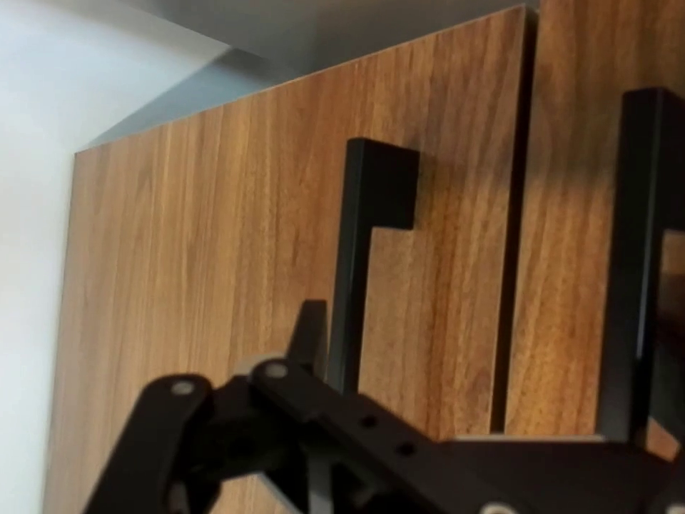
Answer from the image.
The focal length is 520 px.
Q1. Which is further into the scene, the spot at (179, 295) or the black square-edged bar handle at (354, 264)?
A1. Probably the spot at (179, 295).

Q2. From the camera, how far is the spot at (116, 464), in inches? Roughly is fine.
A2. About 3in.

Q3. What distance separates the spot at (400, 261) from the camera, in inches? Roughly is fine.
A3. Roughly 9in from the viewpoint.

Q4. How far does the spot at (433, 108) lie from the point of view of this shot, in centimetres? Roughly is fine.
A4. Depth: 22cm.

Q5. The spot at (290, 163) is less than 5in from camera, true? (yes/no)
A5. No.

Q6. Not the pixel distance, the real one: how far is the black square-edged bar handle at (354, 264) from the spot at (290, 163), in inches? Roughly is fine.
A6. It comes to 5in.

